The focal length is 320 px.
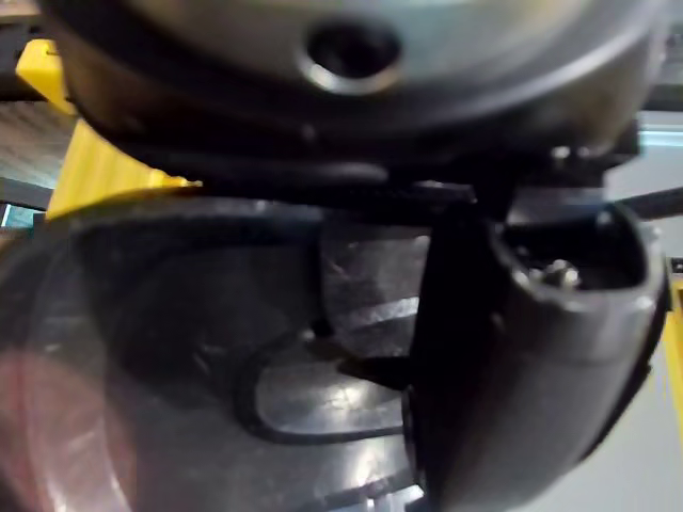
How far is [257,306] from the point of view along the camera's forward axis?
85 millimetres

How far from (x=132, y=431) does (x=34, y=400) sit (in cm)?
2.5

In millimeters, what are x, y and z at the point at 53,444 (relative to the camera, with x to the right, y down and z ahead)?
(-81, 46, 85)

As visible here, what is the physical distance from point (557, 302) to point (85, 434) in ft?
0.393

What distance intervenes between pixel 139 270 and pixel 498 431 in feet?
0.275

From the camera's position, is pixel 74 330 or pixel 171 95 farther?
pixel 74 330

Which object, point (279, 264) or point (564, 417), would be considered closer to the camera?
point (564, 417)

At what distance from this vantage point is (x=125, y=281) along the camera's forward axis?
0.249 feet

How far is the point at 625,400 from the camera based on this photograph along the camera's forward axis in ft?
0.174

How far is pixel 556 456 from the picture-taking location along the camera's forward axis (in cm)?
5.8

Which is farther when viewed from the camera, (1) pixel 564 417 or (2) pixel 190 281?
(2) pixel 190 281

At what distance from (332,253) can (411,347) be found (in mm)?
31

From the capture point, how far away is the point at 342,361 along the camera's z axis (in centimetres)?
9.6

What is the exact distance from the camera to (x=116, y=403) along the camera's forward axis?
89 millimetres

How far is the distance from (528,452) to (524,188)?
0.048 meters

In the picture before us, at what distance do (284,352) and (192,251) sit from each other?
0.123 ft

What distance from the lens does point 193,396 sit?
91 millimetres

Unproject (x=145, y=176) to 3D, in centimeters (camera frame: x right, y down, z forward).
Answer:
(-9.1, -4.2, 13.9)

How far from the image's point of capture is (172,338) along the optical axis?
0.276 ft

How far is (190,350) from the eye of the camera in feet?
0.282

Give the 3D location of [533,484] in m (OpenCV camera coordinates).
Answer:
(0.035, 0.042, 0.063)
